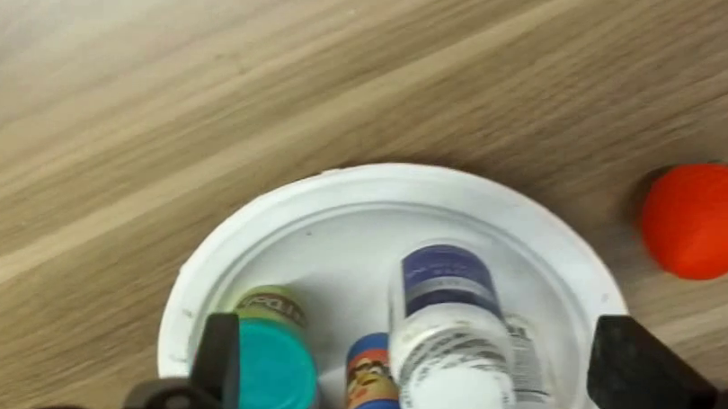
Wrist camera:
Query: camera to the spot located at column 704, row 221 distance pls
Result: roughly 257 millimeters
Query: What is the depth value of pixel column 141, row 138?
Result: roughly 283 millimeters
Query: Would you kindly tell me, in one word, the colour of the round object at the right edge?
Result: Red
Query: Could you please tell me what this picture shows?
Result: A robot gripper is positioned over a pale round plate or tray holding several containers, with a rounded object off to the right.
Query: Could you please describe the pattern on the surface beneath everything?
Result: It has a streaky wood-grain pattern.
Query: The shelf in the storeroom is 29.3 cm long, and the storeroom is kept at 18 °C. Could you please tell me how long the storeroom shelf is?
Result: 29.3 cm
Query: Find the distance between the purple-labelled white bottle located at column 447, row 278 and the camera.
Result: roughly 264 millimeters
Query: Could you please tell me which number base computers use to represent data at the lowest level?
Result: Base two (binary)
Query: Could you estimate how far pixel column 621, row 306 is from the camera?
Result: roughly 287 millimeters
